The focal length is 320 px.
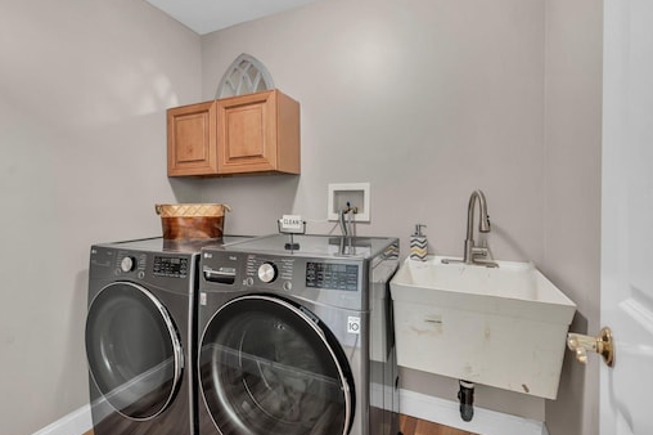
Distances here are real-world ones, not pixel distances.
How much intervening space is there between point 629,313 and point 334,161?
1.66m

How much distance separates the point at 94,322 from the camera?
1.53 metres

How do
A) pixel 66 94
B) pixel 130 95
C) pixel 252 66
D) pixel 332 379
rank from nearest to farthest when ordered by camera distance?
pixel 332 379 < pixel 66 94 < pixel 130 95 < pixel 252 66

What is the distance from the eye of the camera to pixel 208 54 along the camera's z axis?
2430mm

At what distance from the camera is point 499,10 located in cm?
177

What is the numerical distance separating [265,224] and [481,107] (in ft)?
5.06

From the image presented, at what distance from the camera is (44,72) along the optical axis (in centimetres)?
147

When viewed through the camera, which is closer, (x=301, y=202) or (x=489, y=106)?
(x=489, y=106)

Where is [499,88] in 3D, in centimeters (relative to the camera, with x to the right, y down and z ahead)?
(91, -70, 179)

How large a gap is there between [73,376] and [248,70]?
223 centimetres

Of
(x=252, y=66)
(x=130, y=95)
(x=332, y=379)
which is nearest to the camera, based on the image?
(x=332, y=379)

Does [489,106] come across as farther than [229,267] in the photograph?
Yes

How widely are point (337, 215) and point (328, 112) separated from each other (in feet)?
2.26

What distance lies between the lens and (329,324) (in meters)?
1.18

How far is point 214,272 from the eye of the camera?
1.34 meters

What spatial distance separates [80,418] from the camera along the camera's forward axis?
1.67 m

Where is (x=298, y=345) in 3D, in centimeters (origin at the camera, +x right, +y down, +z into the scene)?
(-11, 49, 124)

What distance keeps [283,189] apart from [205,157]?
1.93ft

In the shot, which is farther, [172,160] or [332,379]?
[172,160]

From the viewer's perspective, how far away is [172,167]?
220 cm

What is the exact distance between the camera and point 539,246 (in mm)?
1775

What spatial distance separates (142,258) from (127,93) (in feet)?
3.75

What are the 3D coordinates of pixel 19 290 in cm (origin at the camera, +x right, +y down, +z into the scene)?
(-148, 35, 140)
